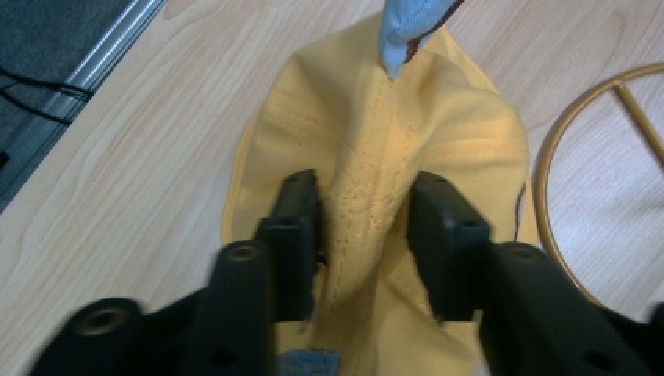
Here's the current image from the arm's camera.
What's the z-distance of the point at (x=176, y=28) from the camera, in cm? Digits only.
24.2
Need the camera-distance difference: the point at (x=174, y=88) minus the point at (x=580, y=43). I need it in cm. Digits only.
3.5
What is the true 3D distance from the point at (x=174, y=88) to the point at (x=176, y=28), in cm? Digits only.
4.5
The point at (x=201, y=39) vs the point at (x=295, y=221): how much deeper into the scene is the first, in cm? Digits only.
15.9
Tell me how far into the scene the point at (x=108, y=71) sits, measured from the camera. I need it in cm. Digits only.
94.2
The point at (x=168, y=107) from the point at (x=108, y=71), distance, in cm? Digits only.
91.1
